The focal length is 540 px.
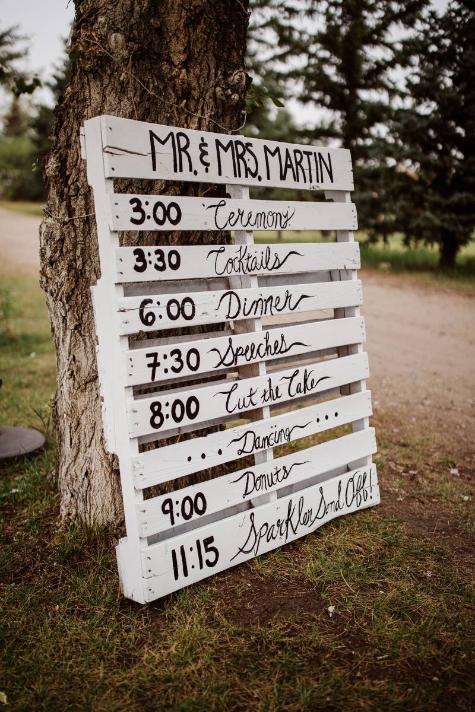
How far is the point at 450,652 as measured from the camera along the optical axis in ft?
7.58

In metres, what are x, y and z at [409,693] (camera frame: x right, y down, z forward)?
(0.67, 1.32, 2.09)

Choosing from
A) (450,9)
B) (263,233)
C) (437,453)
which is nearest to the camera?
(437,453)

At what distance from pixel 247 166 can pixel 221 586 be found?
2196 mm

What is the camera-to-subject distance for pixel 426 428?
16.7 feet

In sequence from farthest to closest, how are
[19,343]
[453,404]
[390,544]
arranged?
[19,343], [453,404], [390,544]

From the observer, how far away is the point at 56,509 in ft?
11.0

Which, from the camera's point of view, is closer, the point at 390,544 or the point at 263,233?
the point at 390,544

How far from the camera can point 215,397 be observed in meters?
2.74

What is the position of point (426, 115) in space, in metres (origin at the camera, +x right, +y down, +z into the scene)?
(4.40, -5.60, 12.54)

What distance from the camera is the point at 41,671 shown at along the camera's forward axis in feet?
7.16

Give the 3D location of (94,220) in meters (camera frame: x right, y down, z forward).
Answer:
(-0.76, -0.73, 2.88)

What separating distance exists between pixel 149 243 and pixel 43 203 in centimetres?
2937

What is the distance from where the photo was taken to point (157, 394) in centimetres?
262

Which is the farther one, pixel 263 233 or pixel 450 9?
pixel 263 233

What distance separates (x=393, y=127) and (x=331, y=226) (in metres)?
11.1

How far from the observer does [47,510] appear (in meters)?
3.33

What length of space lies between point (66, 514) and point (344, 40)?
583 inches

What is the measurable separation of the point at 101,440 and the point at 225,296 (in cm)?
106

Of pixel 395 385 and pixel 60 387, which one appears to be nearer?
pixel 60 387

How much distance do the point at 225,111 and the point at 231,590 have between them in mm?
2572

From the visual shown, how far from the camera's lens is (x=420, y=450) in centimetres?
454

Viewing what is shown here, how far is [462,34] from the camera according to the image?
472 inches
